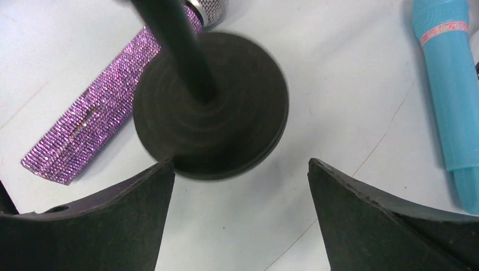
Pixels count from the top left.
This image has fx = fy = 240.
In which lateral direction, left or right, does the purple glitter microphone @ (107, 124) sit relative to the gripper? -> Left
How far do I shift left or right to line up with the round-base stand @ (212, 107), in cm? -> Left by 1.7 centimeters
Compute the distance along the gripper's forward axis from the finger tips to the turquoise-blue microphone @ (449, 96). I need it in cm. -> 8.6 centimeters
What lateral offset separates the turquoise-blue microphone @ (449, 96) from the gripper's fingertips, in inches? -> Right by 7.5 inches
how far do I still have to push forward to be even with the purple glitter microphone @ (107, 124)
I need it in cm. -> 4.9 centimeters
